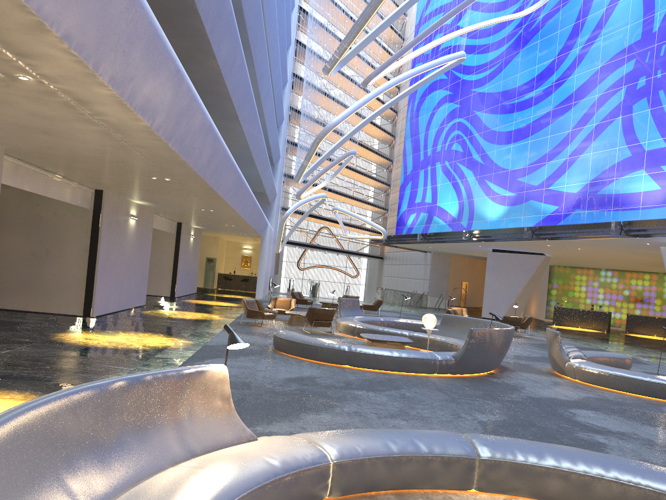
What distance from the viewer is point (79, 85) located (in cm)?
588

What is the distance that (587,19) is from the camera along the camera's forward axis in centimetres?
2613

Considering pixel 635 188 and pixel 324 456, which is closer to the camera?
pixel 324 456

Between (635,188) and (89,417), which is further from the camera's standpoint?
(635,188)

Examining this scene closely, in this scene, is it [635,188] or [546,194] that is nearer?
[635,188]

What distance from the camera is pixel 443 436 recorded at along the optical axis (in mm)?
5192

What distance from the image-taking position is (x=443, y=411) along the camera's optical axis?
319 inches

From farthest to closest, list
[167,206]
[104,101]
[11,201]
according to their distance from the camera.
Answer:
[167,206] → [11,201] → [104,101]

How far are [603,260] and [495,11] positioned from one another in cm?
1542

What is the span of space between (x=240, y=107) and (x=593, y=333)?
22.5 meters

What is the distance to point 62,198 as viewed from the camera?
13.6 m

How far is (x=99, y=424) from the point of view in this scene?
3.47m

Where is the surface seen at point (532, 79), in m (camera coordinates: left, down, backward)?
(-10.15, -9.69, -29.35)

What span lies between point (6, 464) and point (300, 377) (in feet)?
23.7

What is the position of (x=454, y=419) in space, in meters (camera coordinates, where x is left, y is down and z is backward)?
(-1.62, 2.00, -7.71)

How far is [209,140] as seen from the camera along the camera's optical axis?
34.6ft

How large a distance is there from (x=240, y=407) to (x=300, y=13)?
4381cm

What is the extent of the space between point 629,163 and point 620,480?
21768 mm

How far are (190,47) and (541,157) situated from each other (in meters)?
20.0

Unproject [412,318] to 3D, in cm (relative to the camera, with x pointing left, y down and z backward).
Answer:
(-385, 233, -2783)

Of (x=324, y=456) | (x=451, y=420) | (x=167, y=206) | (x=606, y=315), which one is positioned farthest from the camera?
(x=606, y=315)

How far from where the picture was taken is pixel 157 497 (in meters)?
3.29

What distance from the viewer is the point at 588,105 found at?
84.0 feet
